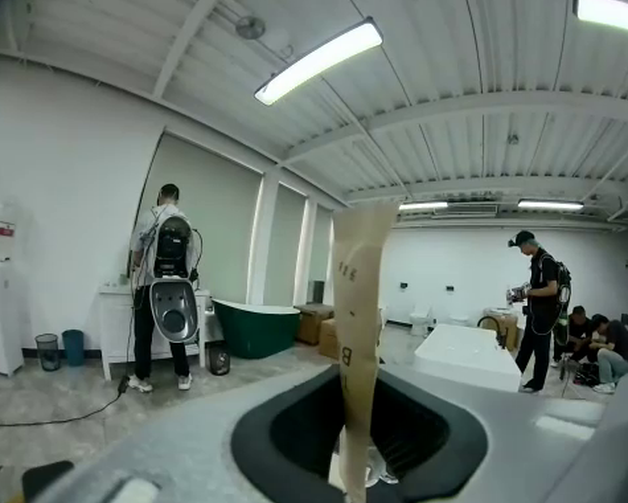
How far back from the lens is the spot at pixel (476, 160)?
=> Estimated at 2.23 m.
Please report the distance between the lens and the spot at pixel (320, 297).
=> Close to 4.40 m.
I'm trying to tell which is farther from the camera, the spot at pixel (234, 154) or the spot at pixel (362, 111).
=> The more distant is the spot at pixel (234, 154).
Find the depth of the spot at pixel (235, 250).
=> That's 2.96 m.
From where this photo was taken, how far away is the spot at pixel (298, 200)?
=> Maybe 3.79 m.
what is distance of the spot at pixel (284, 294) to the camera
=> 3.53 m.
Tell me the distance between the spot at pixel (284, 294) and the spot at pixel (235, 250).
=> 1.15 m or so.
